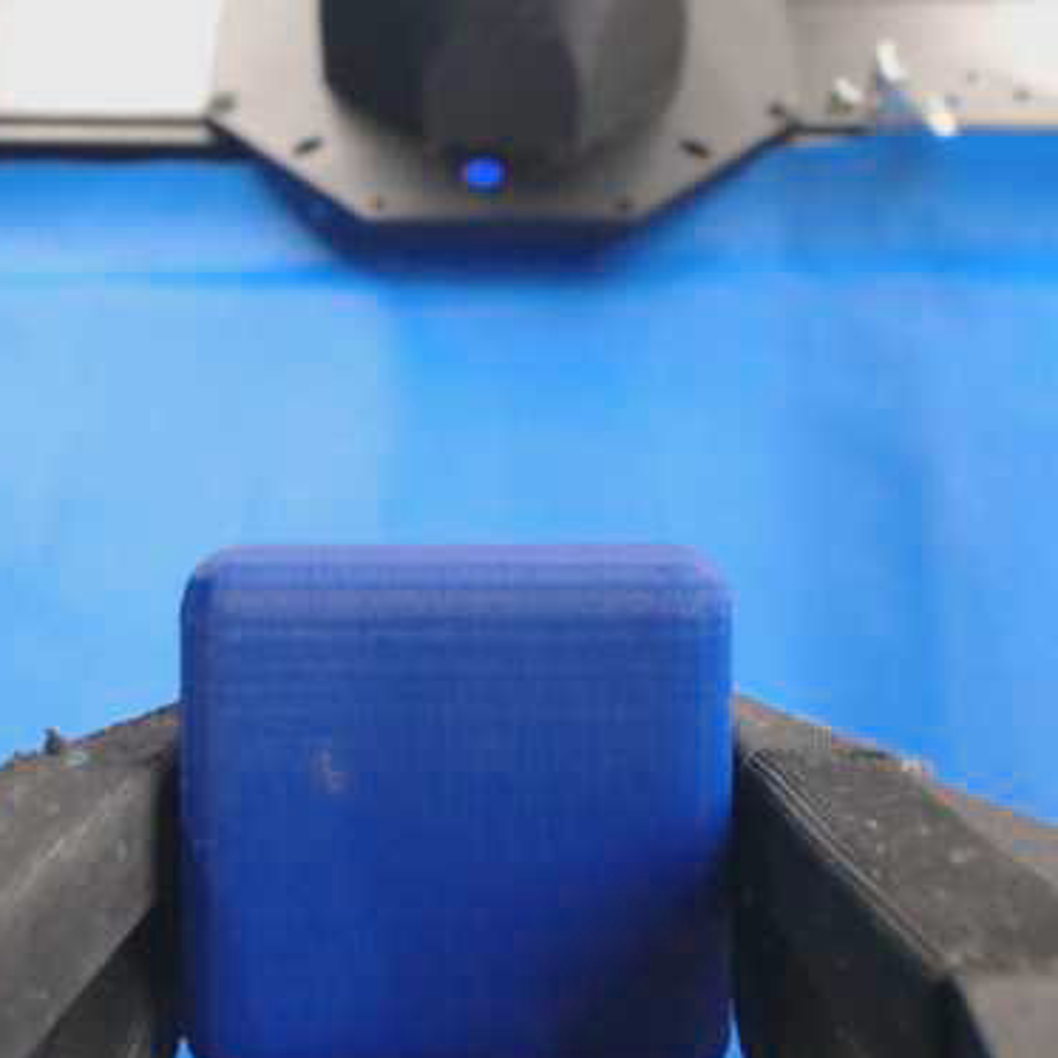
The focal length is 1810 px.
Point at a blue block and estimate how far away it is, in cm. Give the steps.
Location: (460, 812)
Endpoints: (180, 816), (730, 816)
Size in the image = 730 - 180 = 550 px
Actual size: about 4.2 cm
Distance = focal length * actual size / size in the image = 1810 * 4.2 / 550 = 13.8 cm
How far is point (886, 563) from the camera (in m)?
0.51
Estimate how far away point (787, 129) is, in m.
0.60
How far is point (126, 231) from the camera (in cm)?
59.3
